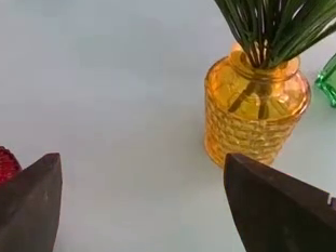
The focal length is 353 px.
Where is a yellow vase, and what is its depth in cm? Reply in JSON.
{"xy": [255, 102], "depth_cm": 23.2}
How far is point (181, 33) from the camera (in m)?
0.417
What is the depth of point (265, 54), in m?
0.215
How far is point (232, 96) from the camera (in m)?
0.238
